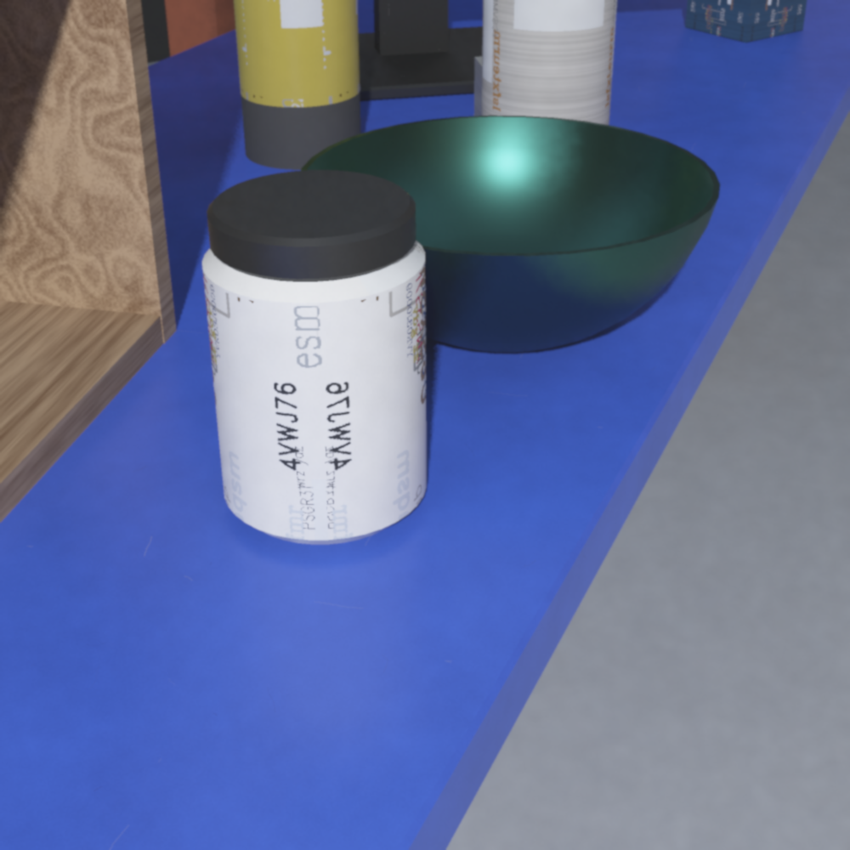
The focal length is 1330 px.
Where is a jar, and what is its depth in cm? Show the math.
Location: (318, 353)
Edges: (312, 170), (317, 543)
Span in pixels = sqrt((317 - 312)**2 + (543 - 170)**2) = 373 px
True span ~ 13.2 cm
Distance from the camera = focal length * true span / span in pixels = 1330 * 13.2 / 373 = 47.1 cm
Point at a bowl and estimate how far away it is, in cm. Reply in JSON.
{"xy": [535, 211], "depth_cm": 69.9}
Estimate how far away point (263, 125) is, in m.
0.83
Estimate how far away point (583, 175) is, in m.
0.69
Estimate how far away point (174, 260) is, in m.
0.71
